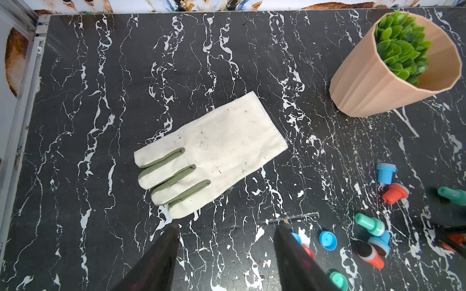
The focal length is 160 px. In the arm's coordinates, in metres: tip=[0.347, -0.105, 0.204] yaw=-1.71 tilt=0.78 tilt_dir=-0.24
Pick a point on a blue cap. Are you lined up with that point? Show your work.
Blue cap: pixel (327, 240)
Where the gripper would land if lowered straight down: (217, 209)
Error right in the picture ≈ 0.186 m
Error up in the picture ≈ -0.048 m
Picture right, in the arm's axes = (cos(yaw), sin(yaw)) = (cos(-1.71), sin(-1.71)) = (-0.139, -0.990)
Picture up, in the arm's axes = (-sin(yaw), cos(yaw)) = (0.990, -0.139)
Move = error right × picture right + error up × picture up = 0.186 × (-0.139, -0.990) + (-0.048) × (0.990, -0.139) = (-0.073, -0.177) m
Goal = tip + move = (0.347, -0.105) + (-0.073, -0.177) = (0.274, -0.282) m
Length of the move = √((-0.073)² + (-0.177)²) = 0.191 m
Lined up (within 0.02 m)? 0.191 ≥ 0.02, so no
